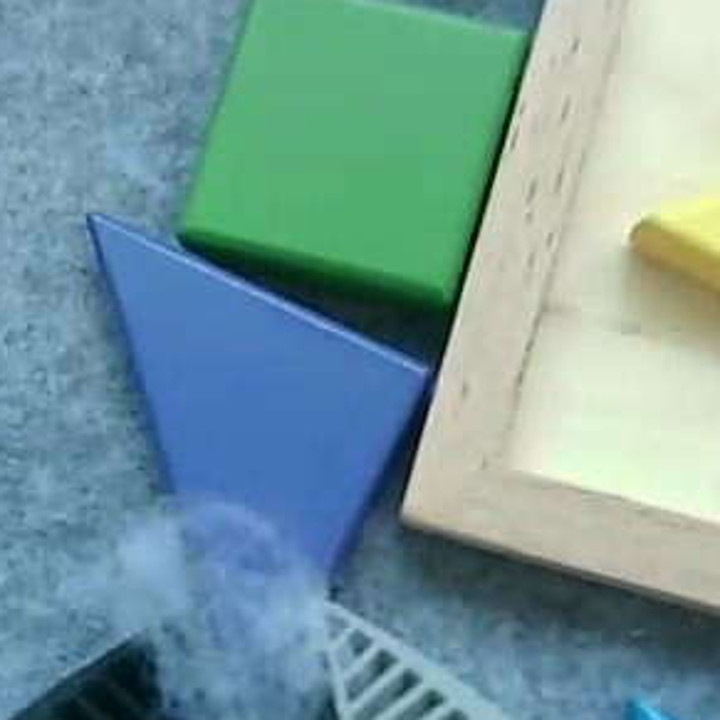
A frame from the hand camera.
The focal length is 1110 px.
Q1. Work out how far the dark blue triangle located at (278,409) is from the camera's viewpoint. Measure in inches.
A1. 5.1in

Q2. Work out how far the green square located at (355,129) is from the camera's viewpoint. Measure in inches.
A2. 5.2in

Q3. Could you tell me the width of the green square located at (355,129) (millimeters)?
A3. 34mm

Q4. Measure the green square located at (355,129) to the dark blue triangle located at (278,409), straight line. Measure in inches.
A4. 1.4in

